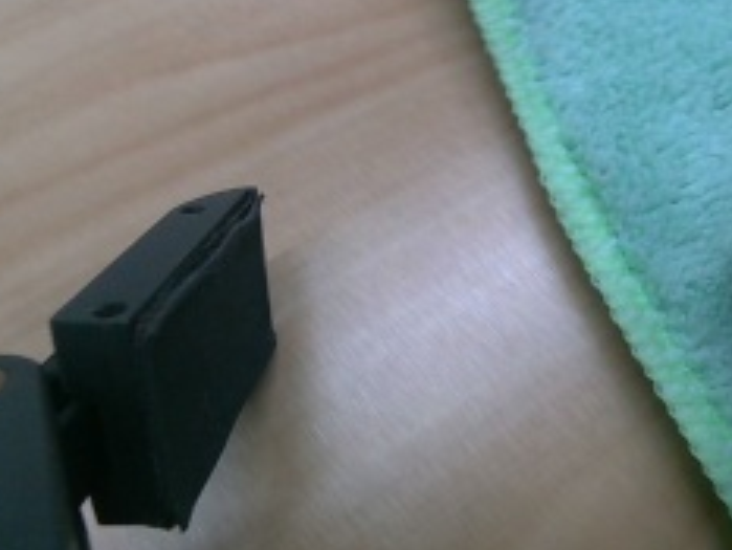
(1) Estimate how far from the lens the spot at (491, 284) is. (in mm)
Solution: 106 mm
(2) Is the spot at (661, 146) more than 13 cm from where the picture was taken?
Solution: no
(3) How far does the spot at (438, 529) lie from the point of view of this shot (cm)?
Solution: 9.4 cm
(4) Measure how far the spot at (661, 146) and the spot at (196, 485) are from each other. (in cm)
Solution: 7.7 cm
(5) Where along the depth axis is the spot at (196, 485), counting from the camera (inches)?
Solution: 3.0 in
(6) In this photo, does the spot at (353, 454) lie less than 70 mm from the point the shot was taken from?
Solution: no
